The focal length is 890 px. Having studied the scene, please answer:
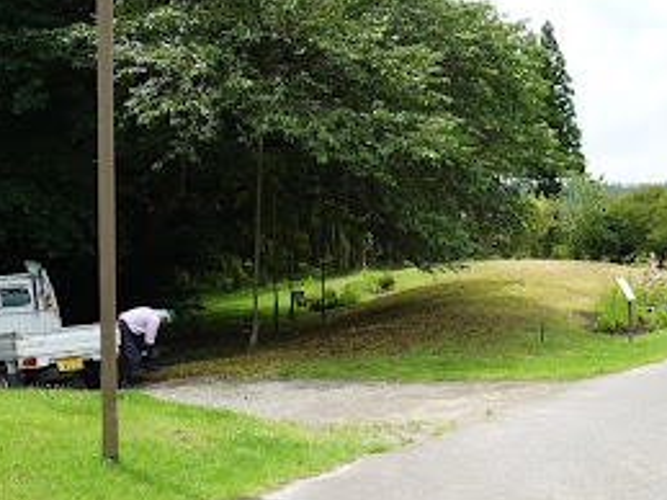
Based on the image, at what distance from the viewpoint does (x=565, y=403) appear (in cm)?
1089

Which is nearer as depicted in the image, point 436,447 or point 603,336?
point 436,447

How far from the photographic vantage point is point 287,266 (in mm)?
31637

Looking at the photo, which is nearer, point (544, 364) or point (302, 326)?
point (544, 364)

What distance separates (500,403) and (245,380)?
4.78 meters

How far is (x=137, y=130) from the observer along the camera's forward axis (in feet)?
58.5

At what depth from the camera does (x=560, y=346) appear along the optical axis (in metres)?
16.6

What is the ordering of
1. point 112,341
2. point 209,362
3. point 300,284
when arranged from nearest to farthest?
point 112,341 < point 209,362 < point 300,284

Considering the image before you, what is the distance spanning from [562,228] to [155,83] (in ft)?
99.1

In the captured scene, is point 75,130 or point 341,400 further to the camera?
point 75,130

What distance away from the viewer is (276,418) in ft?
34.8

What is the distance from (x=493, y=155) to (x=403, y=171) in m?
2.46

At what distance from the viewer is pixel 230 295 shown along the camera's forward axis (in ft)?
120

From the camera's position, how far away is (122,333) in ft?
40.9

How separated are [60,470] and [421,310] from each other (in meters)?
14.3

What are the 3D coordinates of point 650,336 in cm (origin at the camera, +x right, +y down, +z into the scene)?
(661, 180, 1830)

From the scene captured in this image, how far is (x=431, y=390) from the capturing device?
12.6 metres

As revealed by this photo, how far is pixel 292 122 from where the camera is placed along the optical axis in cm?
1481

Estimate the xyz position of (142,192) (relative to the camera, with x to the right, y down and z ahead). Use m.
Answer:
(-4.38, -1.37, 21.10)

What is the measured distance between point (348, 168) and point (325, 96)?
6.70 ft

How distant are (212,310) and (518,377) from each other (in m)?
17.8

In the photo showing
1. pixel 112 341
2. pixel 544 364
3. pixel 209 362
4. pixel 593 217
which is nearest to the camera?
pixel 112 341

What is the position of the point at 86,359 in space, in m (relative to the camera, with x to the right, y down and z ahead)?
(-3.71, 1.64, 13.97)
